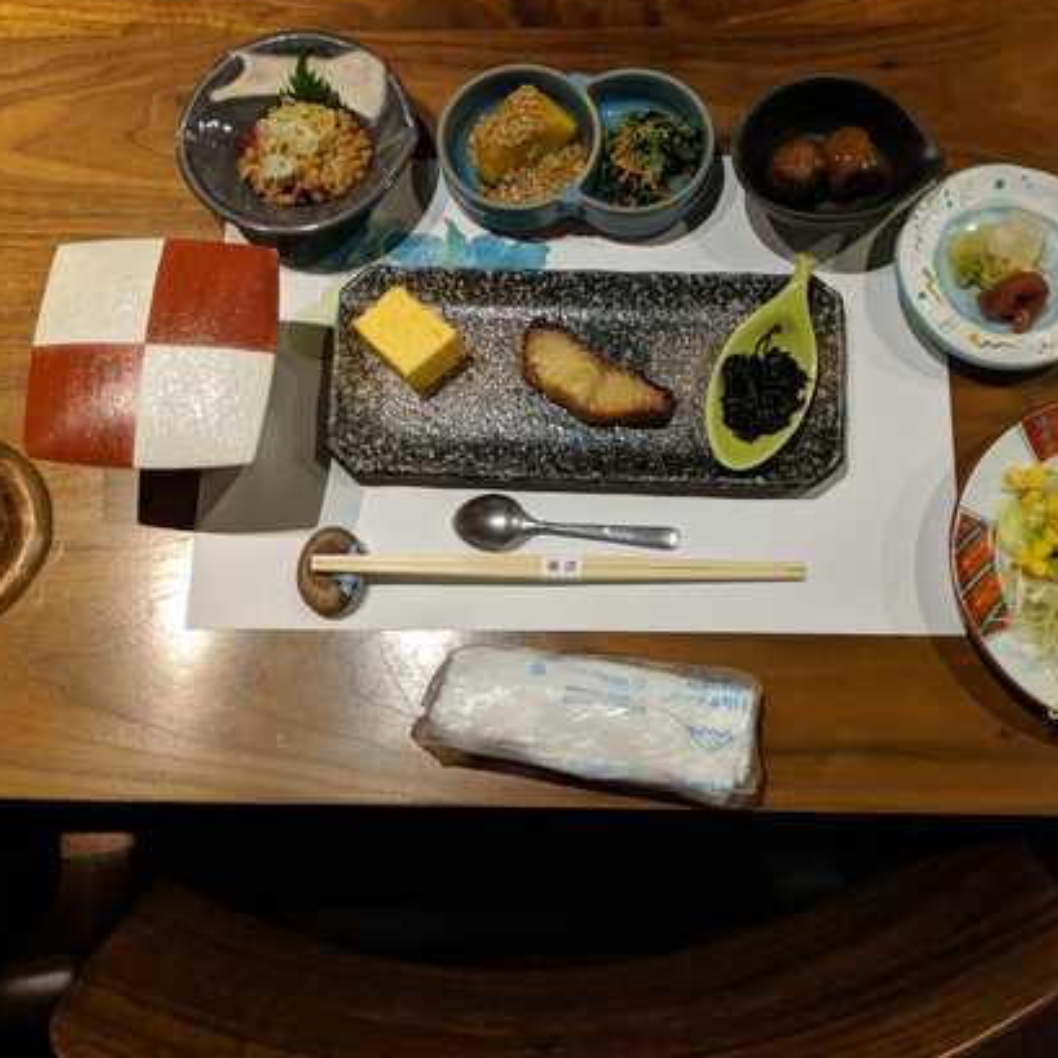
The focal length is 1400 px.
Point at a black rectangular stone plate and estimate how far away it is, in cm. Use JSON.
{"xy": [544, 433], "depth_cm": 70.9}
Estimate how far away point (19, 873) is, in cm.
93.6
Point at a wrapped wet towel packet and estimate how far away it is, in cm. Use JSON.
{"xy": [601, 720], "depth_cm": 65.6}
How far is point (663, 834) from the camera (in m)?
0.828
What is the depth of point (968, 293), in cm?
70.7
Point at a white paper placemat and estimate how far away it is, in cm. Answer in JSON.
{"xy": [823, 529], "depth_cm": 69.0}
